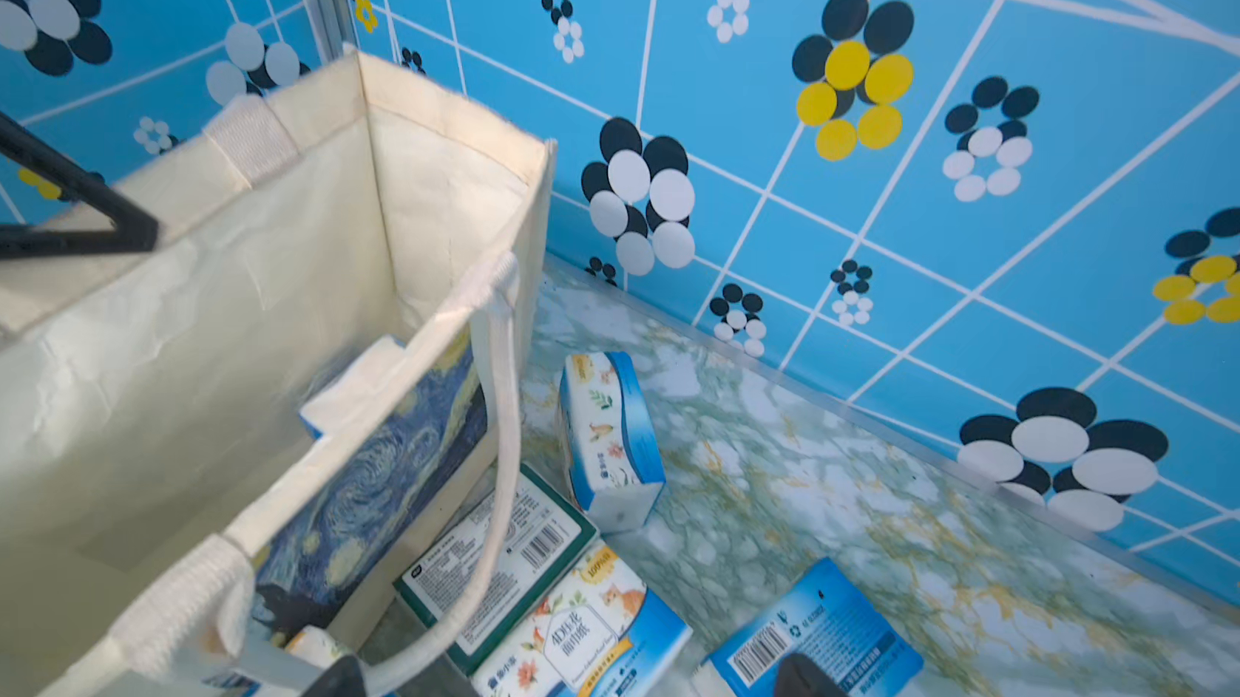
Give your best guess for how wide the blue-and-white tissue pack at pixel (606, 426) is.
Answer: 7.8 centimeters.
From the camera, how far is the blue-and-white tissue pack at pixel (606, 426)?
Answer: 42.1 centimeters.
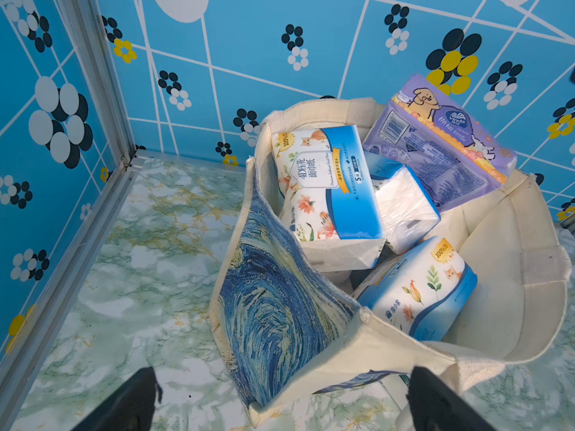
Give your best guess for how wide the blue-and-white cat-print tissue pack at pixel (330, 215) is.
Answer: 8.1 centimeters.
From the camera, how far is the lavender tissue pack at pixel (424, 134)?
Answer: 28.1 centimeters.
